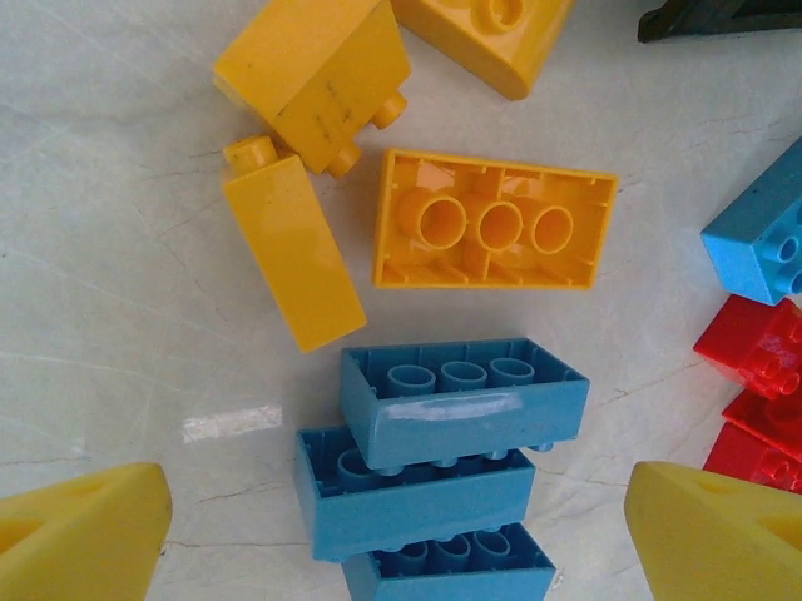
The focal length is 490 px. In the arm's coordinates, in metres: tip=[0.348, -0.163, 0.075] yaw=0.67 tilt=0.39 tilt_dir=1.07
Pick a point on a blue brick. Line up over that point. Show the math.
Blue brick: at (441, 422)
Where the gripper would land: (348, 405)
Error right in the picture ≈ 0.021 m
Error up in the picture ≈ -0.004 m
Picture right, in the arm's axes = (cos(yaw), sin(yaw)) = (cos(0.67), sin(0.67)) = (0.784, 0.621)
Picture up, in the arm's axes = (-sin(yaw), cos(yaw)) = (-0.621, 0.784)
Move = error right × picture right + error up × picture up = 0.021 × (0.784, 0.621) + (-0.004) × (-0.621, 0.784) = (0.019, 0.010) m
Goal = tip + move = (0.348, -0.163) + (0.019, 0.010) = (0.367, -0.153) m
Length of the move = √(0.019² + 0.010²) = 0.021 m
Lined up before moving (within 0.02 m)? 0.021 ≥ 0.02, so no
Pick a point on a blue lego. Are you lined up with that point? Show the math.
Blue lego: at (753, 241)
Where the gripper would land: (348, 405)
Error right in the picture ≈ 0.137 m
Error up in the picture ≈ 0.032 m
Picture right, in the arm's axes = (cos(yaw), sin(yaw)) = (cos(0.67), sin(0.67)) = (0.784, 0.621)
Picture up, in the arm's axes = (-sin(yaw), cos(yaw)) = (-0.621, 0.784)
Move = error right × picture right + error up × picture up = 0.137 × (0.784, 0.621) + 0.032 × (-0.621, 0.784) = (0.088, 0.110) m
Goal = tip + move = (0.348, -0.163) + (0.088, 0.110) = (0.436, -0.053) m
Length of the move = √(0.088² + 0.110²) = 0.141 m
Lined up (within 0.02 m)? 0.141 ≥ 0.02, so no
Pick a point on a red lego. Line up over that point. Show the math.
Red lego: at (753, 338)
Where the gripper would land: (348, 405)
Error right in the picture ≈ 0.152 m
Error up in the picture ≈ -0.006 m (measured in the arm's xy plane; from this camera angle, the point appears above the landing spot)
Picture right, in the arm's axes = (cos(yaw), sin(yaw)) = (cos(0.67), sin(0.67)) = (0.784, 0.621)
Picture up, in the arm's axes = (-sin(yaw), cos(yaw)) = (-0.621, 0.784)
Move = error right × picture right + error up × picture up = 0.152 × (0.784, 0.621) + (-0.006) × (-0.621, 0.784) = (0.123, 0.090) m
Goal = tip + move = (0.348, -0.163) + (0.123, 0.090) = (0.471, -0.073) m
Length of the move = √(0.123² + 0.090²) = 0.152 m
Lined up before moving (within 0.02 m)? 0.152 ≥ 0.02, so no
